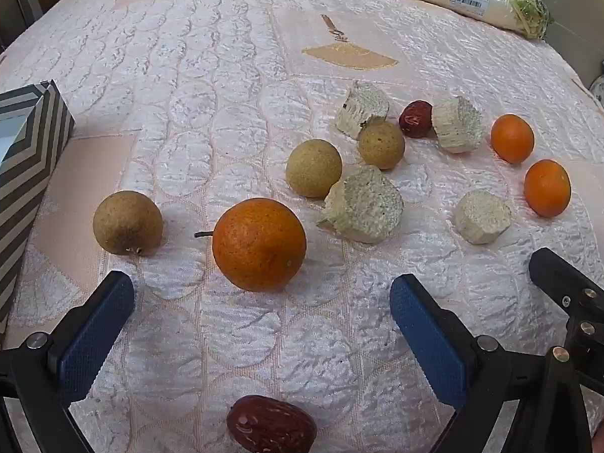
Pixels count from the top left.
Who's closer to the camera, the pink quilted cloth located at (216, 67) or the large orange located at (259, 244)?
the large orange
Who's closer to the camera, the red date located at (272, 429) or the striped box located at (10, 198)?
the red date
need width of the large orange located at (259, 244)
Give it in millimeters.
30 millimeters
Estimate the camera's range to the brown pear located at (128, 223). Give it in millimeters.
105 millimeters
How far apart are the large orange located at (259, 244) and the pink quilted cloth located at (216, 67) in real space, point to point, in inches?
5.9 inches
